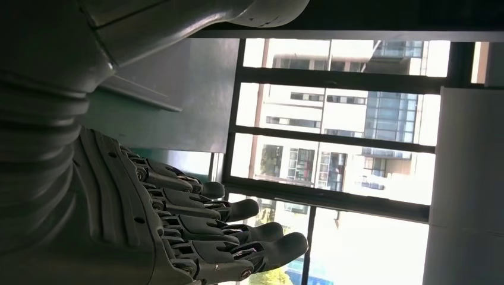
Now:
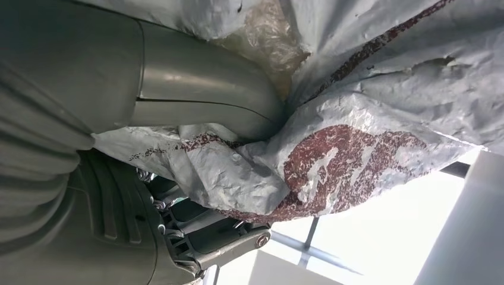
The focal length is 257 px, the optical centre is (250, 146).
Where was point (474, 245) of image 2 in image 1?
out of view
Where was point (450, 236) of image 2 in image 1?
out of view
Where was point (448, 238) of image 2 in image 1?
out of view
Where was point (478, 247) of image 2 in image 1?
out of view
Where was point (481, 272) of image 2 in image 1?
out of view
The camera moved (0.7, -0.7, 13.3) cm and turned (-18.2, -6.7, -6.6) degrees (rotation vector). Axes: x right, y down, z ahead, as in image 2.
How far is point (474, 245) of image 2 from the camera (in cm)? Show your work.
Match in image 1: out of view, so can't triangulate
Depth ≈ 172.8 cm
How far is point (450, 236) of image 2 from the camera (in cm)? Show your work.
Match in image 1: out of view, so can't triangulate
Depth ≈ 177.4 cm
